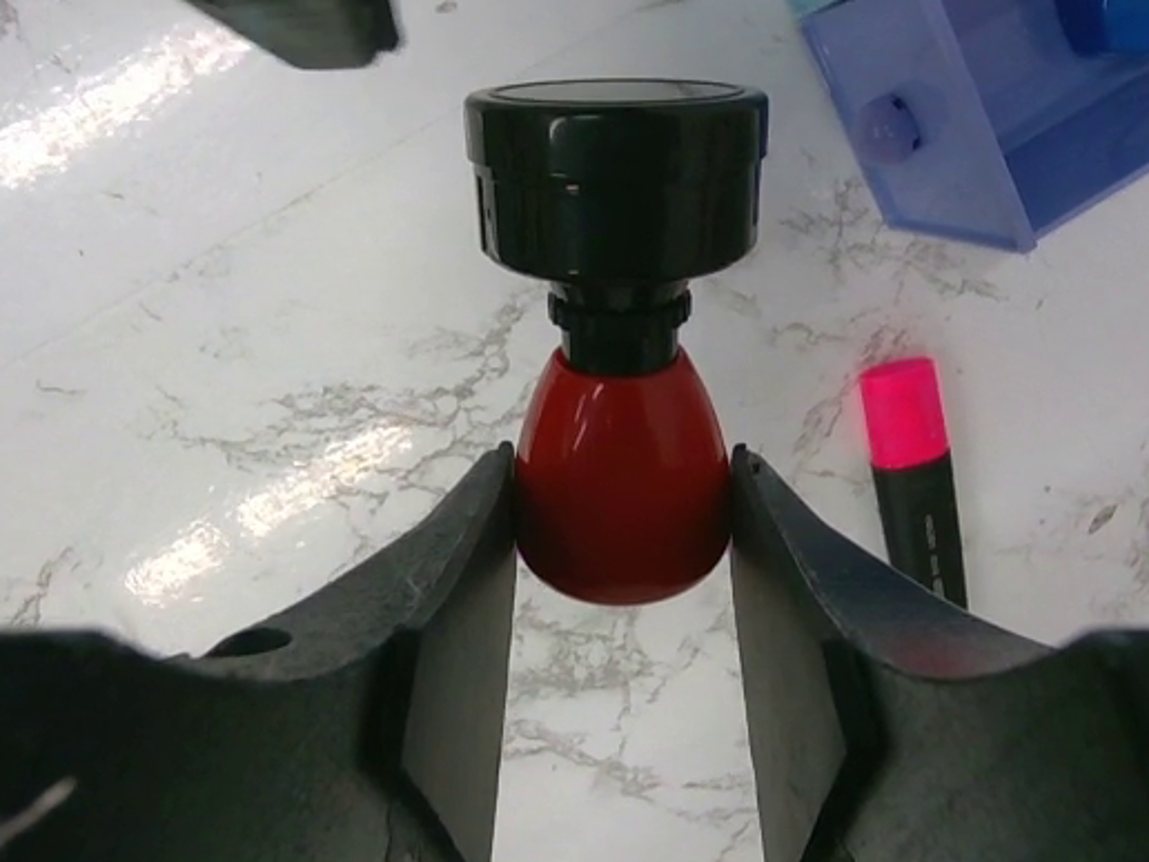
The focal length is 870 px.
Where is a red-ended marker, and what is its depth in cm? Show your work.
Position in the image: (911, 462)
Edge pixels: (875, 492), (952, 480)
Size in the image = √((952 − 875)² + (492 − 480)²) = 78 px
Actual size ≈ 2.6 cm
Distance from the camera = focal length × actual size ÷ size in the image = 870 × 2.6 ÷ 78 = 29.0 cm
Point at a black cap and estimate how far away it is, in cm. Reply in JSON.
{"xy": [620, 185], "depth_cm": 10.4}
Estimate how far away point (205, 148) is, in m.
0.253
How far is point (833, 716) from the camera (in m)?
0.066
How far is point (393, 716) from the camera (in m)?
0.065
